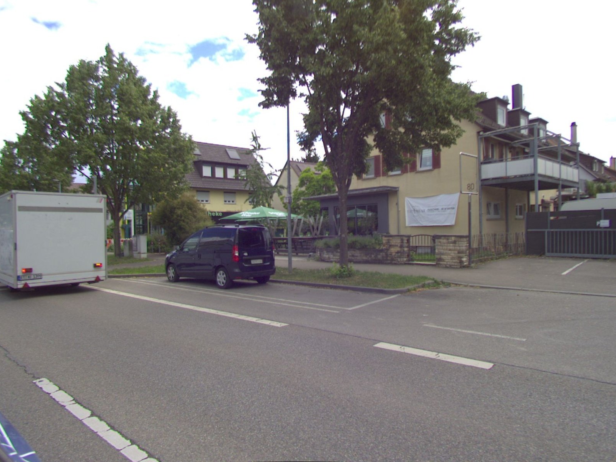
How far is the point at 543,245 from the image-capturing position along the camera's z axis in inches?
655

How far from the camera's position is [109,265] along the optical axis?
1070 cm

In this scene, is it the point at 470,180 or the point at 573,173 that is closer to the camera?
the point at 470,180

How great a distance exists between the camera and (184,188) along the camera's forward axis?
77.1ft

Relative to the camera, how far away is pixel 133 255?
77.2 ft

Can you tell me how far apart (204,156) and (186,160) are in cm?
2367

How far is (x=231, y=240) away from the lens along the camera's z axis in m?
10.8

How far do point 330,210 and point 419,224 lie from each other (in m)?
7.12

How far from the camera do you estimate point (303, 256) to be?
2221cm

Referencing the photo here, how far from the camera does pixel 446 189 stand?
21.1 metres

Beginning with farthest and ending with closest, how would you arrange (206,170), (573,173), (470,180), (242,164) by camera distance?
(242,164) > (206,170) > (573,173) > (470,180)

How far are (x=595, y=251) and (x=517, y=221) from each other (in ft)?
26.9

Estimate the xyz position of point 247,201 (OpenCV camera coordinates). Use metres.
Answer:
(-6.02, -2.79, 37.99)

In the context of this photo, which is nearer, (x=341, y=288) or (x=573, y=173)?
(x=341, y=288)

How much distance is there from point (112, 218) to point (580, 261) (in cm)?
1608

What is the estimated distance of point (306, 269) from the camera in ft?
49.0

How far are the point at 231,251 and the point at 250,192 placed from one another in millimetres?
29427

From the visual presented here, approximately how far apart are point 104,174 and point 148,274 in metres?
11.3

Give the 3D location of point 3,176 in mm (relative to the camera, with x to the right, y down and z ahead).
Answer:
(-27458, -4723, 34032)

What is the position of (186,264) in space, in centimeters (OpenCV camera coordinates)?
(-385, 104, 1208)

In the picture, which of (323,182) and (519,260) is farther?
(323,182)

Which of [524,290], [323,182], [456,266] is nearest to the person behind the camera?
[524,290]

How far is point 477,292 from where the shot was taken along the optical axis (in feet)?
31.2
